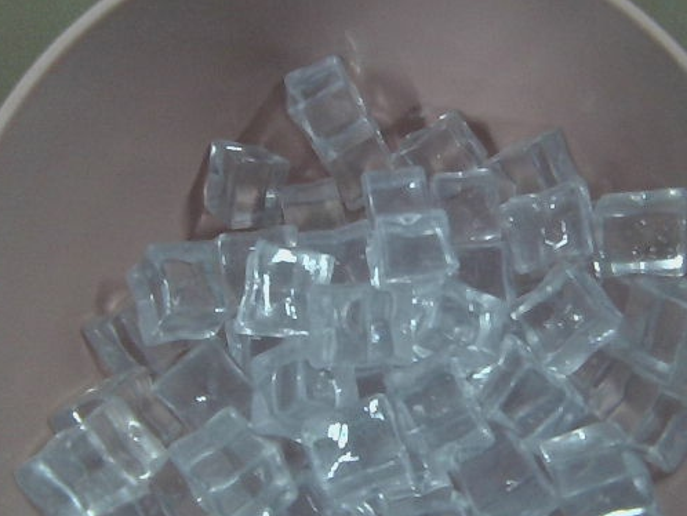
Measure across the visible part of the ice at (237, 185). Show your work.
True span ≈ 2.1 cm
Endpoints: (206, 181), (273, 191)
Span in pixels = √((273 - 206)² + (191 - 181)²) = 68 px
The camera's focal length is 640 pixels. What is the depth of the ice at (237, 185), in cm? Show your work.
Distance from the camera = focal length · true span / span in pixels = 640 · 2.1 / 68 = 19.8 cm
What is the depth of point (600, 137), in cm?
19.6
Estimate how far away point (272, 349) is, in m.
0.176
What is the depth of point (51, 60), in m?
0.147
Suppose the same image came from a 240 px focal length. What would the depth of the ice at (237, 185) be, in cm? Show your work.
Distance from the camera = focal length · true span / span in pixels = 240 · 2.1 / 68 = 7.4 cm
